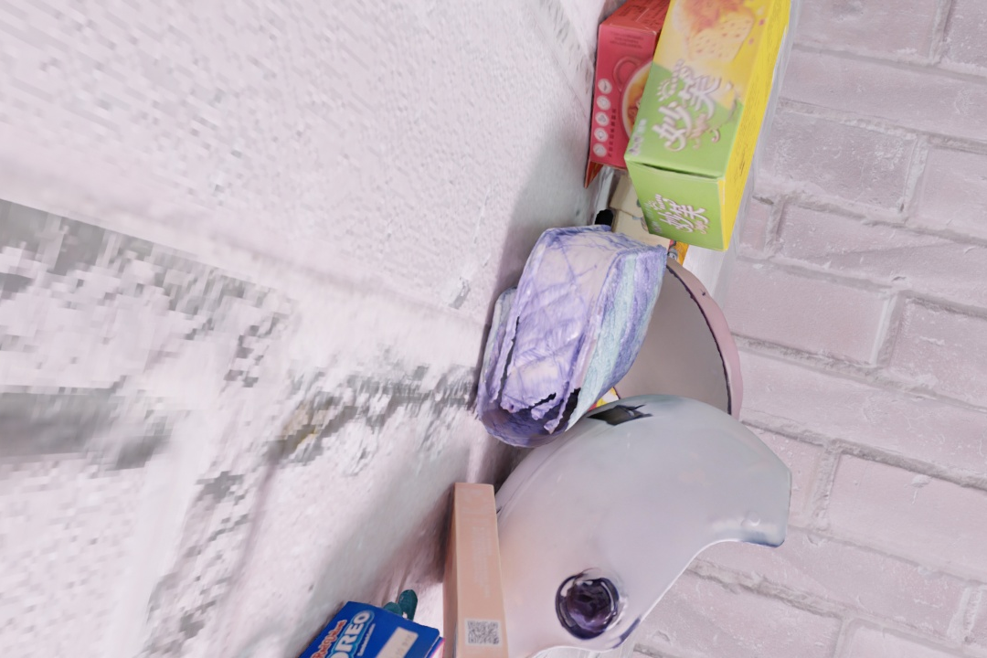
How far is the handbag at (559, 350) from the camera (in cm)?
58.4
